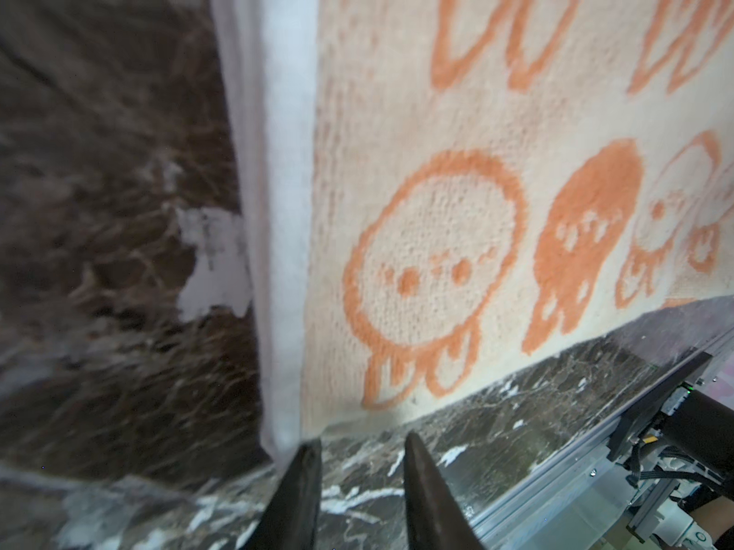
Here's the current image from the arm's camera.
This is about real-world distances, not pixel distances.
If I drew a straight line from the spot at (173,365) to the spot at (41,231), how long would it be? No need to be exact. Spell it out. Thirty-three millimetres.
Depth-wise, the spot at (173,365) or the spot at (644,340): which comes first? The spot at (173,365).
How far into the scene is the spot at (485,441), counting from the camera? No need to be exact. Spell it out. One hundred seventy millimetres.
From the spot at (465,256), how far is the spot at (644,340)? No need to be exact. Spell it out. Two hundred sixty-two millimetres.
